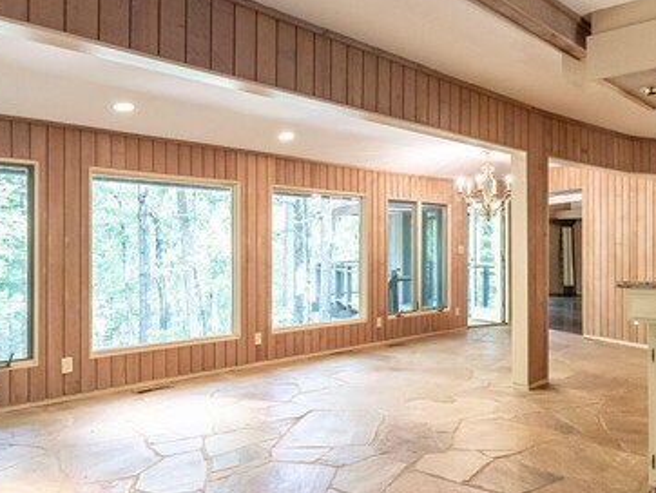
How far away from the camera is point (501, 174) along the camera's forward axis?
27.1ft

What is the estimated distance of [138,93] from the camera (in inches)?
193

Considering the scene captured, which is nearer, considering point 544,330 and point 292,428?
point 292,428

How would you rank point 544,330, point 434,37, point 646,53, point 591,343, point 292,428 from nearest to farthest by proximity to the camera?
point 646,53, point 434,37, point 292,428, point 544,330, point 591,343

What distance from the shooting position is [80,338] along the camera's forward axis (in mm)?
5467

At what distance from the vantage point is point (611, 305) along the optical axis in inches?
296

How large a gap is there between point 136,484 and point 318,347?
381cm

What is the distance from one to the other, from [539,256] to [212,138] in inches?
131

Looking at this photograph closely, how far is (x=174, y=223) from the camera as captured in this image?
6135 mm

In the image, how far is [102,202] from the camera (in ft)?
18.6

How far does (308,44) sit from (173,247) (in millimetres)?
3290

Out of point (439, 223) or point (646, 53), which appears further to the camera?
point (439, 223)

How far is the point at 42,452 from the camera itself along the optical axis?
4052mm

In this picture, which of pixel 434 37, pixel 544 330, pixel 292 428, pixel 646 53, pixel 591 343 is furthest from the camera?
pixel 591 343

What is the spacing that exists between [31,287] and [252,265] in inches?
81.0

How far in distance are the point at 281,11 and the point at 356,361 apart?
4.37 m

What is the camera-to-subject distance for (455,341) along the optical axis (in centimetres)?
782

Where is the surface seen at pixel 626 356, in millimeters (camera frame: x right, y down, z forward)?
(3437, 1265, 6491)

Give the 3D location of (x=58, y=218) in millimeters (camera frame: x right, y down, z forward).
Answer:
(-2210, -242, 5337)

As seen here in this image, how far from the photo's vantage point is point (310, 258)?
7.24 m

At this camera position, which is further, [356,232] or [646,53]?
[356,232]

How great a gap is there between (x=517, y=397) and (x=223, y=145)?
374 cm

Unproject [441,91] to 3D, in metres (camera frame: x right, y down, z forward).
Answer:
(0.85, -1.15, 4.31)
